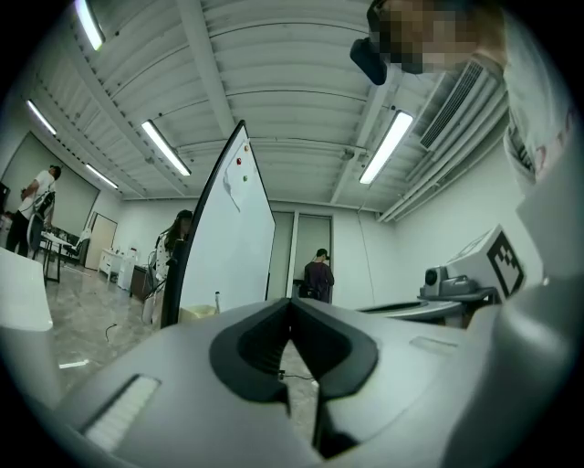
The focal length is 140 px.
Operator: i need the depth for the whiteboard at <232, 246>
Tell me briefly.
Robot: Looks like 1.6 ft.
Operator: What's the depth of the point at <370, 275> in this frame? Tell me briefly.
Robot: Around 7.0 ft.
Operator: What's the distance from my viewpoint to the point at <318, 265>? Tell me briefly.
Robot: 6.5 ft, roughly.
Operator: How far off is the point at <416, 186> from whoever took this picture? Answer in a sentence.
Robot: I'd say 4.9 ft.
